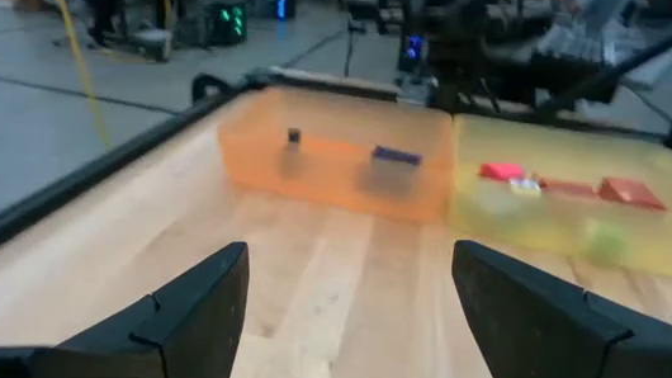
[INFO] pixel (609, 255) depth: 40.2 centimetres
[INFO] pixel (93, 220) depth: 38.2 centimetres
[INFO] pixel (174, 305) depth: 6.9 centimetres
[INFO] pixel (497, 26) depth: 51.5 centimetres
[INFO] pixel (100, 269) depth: 32.9 centimetres
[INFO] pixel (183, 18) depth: 473.7 centimetres
